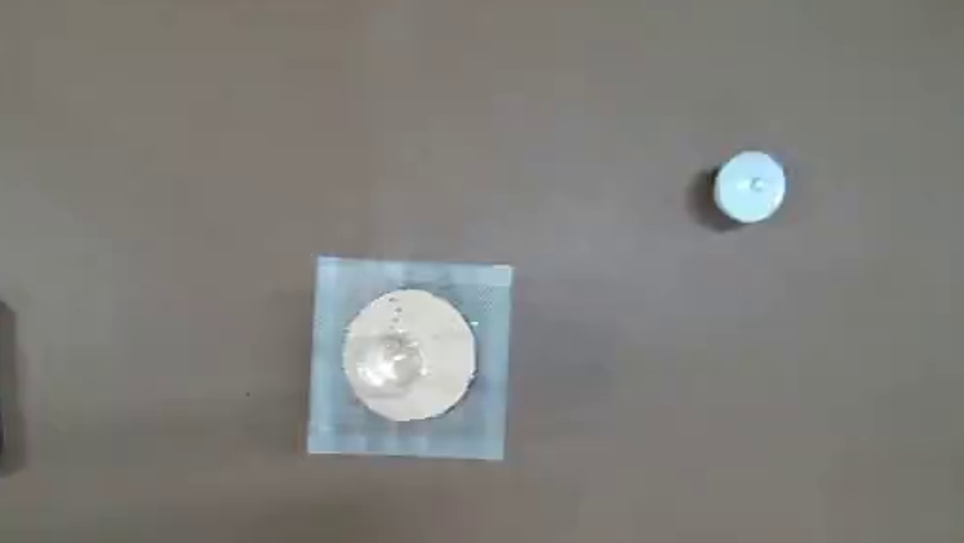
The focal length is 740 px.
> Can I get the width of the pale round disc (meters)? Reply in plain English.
Somewhere near 0.083m.
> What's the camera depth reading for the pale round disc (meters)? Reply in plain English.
0.466m or so.
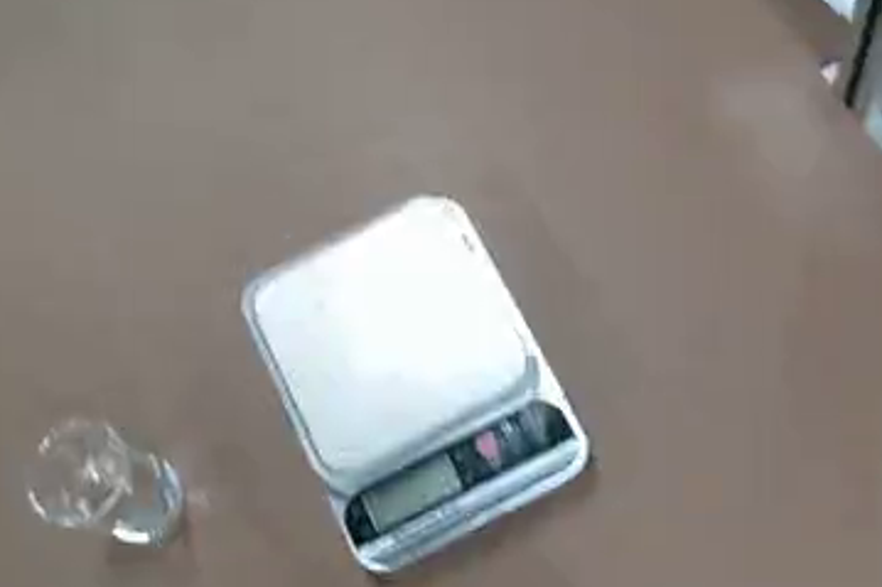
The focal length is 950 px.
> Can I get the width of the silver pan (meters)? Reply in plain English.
Somewhere near 0.146m.
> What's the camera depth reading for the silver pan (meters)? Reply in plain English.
0.554m or so.
